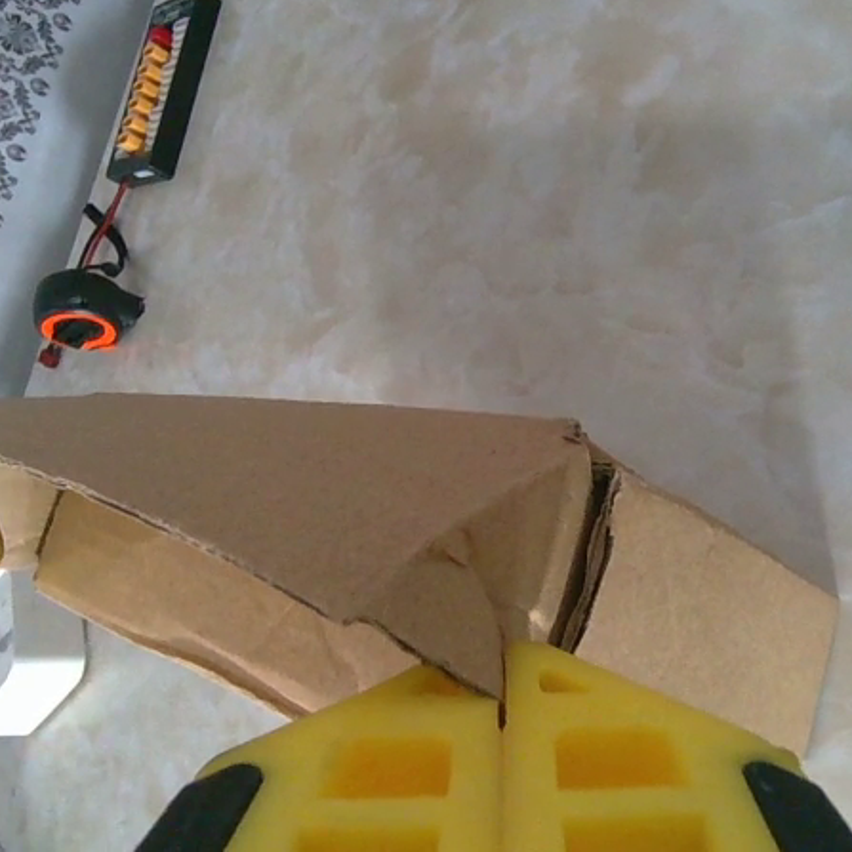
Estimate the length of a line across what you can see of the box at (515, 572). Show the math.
True size ≈ 22.1 cm
Edges: (3, 534), (833, 596)
Size in the image = √((833 − 3)² + (596 − 534)²) = 832 px
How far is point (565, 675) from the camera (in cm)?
8.2
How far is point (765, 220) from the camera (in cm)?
26.0
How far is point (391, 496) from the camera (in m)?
0.095
